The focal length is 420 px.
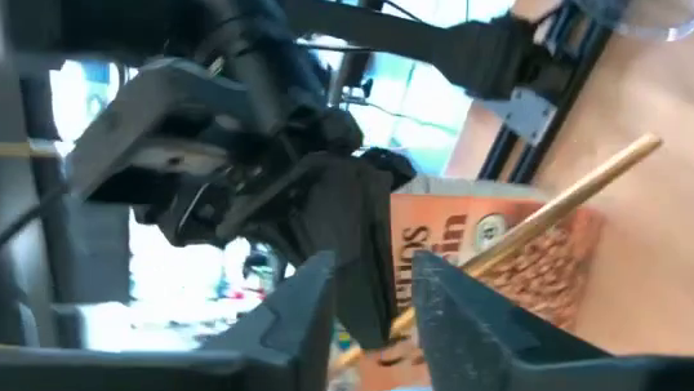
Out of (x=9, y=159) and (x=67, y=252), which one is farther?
(x=67, y=252)

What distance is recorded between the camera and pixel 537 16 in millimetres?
545

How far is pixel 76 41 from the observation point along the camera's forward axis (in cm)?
16.5

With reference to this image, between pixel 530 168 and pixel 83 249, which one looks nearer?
pixel 530 168

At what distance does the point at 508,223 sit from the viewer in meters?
0.435

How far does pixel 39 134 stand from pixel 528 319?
10.894 feet

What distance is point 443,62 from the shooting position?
1.494ft

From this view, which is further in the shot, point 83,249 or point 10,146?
point 83,249

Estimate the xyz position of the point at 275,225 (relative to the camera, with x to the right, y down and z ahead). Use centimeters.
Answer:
(-3.1, 1.3, 17.8)

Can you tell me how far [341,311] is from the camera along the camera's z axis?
0.172 m

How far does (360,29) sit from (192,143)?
372 millimetres

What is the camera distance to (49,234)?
306.9 cm

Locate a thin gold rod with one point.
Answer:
(561, 201)

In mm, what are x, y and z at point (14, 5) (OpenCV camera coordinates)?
(-122, -70, 147)

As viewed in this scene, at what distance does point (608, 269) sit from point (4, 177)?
336.9 cm

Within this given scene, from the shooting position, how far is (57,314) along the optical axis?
3.320 metres

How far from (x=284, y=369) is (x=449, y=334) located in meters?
0.040

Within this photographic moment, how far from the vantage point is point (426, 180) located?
39.4 cm
